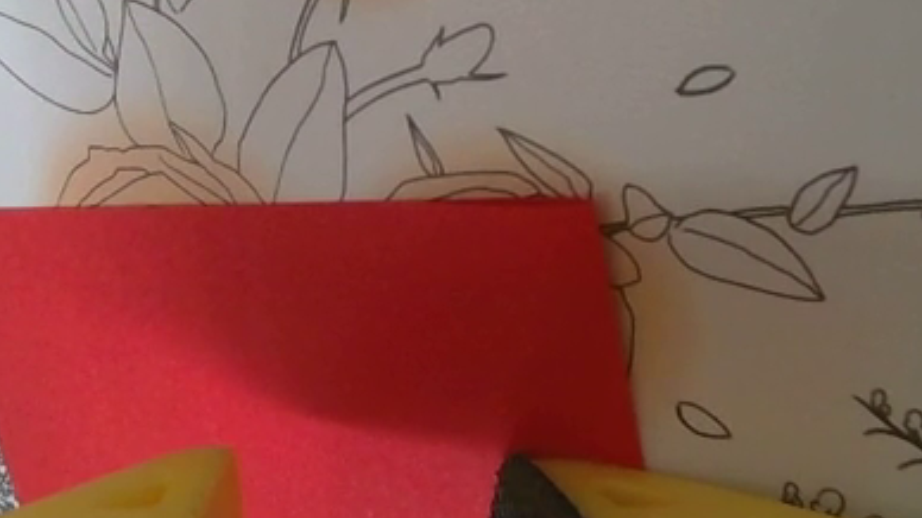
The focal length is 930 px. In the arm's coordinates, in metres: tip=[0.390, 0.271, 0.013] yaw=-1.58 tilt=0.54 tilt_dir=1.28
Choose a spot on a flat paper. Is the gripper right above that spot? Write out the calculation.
Flat paper: at (291, 321)
Where the gripper would land: (409, 465)
Gap right in the picture ≈ -0.013 m
Gap up in the picture ≈ 0.014 m
Picture right, in the arm's axes = (cos(yaw), sin(yaw)) = (cos(-1.58), sin(-1.58)) = (-0.009, -1.000)
Picture up, in the arm's axes = (-sin(yaw), cos(yaw)) = (1.000, -0.009)
Move = gap right × picture right + gap up × picture up = -0.013 × (-0.009, -1.000) + 0.014 × (1.000, -0.009) = (0.014, 0.013) m
New position = tip + move = (0.390, 0.271) + (0.014, 0.013) = (0.404, 0.284) m
Length of the move = √(0.014² + 0.013²) = 0.019 m
Lined up (within 0.02 m)? 0.019 < 0.02, so yes
